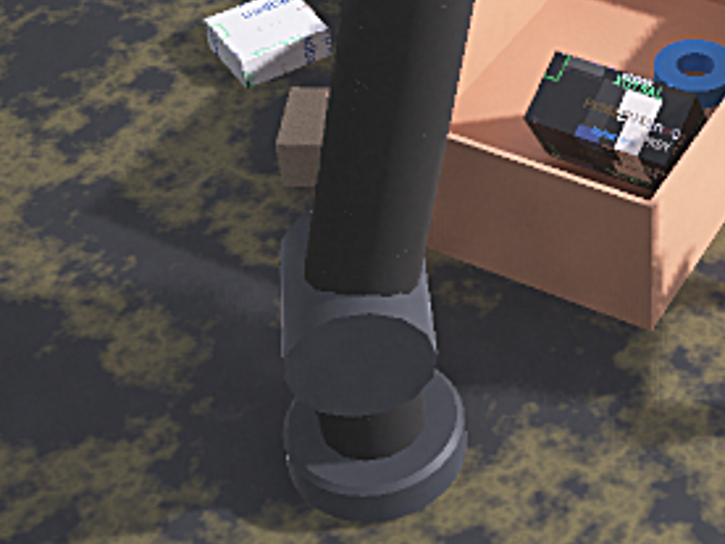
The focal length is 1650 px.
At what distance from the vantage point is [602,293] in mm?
1161

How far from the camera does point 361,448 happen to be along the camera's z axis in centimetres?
105.6

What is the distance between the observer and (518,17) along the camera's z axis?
55.26 inches

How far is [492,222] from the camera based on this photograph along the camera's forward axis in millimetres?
1179

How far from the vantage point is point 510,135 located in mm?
1319

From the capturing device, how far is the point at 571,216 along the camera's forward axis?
1127 mm

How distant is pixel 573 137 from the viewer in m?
1.222

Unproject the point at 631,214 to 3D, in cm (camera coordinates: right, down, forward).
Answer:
(17.8, -3.7, 109.0)

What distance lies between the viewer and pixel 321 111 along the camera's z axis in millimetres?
1300

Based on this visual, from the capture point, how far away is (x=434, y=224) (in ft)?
4.001
